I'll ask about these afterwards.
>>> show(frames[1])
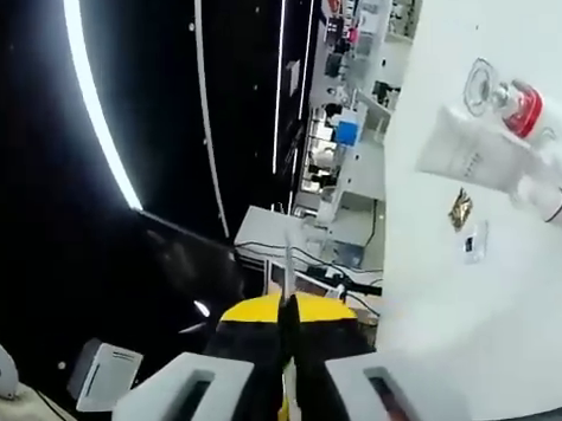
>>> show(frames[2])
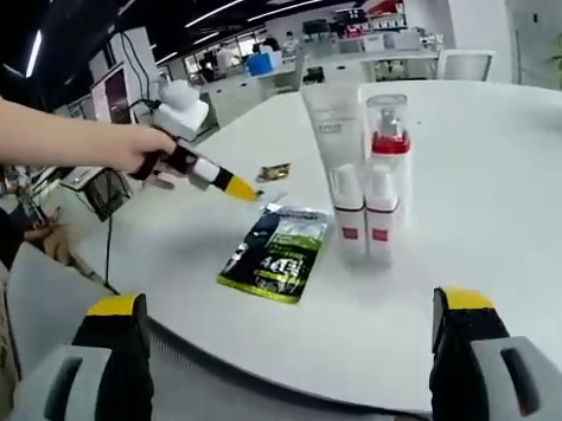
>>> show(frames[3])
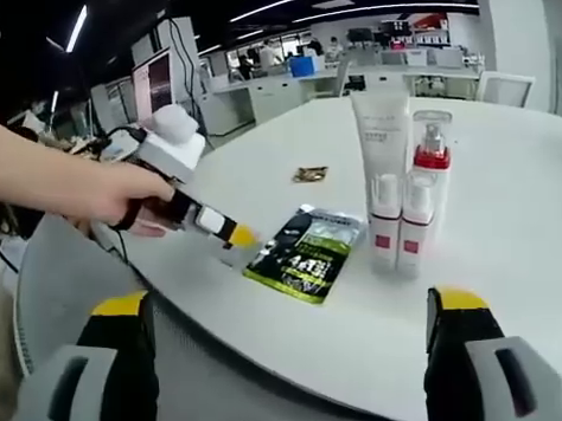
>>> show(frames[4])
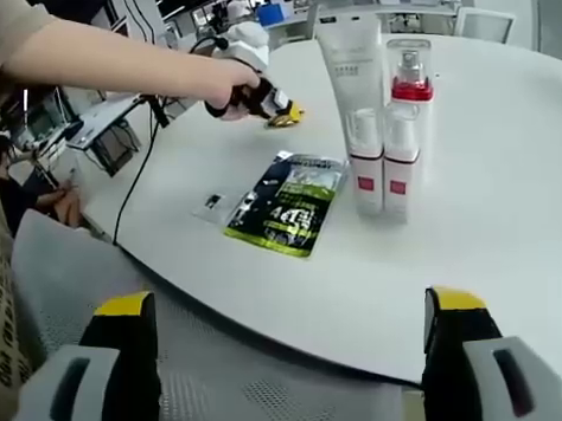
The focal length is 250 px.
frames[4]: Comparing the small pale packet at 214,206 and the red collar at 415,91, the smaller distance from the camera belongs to the red collar.
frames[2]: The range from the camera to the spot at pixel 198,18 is thirteen feet.
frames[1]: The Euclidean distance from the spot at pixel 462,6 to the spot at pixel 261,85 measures fourteen feet.
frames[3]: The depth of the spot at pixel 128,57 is twelve feet.
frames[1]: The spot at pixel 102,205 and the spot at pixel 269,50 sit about twelve feet from each other.
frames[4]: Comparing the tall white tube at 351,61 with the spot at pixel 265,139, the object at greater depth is the spot at pixel 265,139.
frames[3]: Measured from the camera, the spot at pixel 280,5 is thirteen feet away.
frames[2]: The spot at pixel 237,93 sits nine feet from the camera.
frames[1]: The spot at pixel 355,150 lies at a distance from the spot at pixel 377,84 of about three feet.
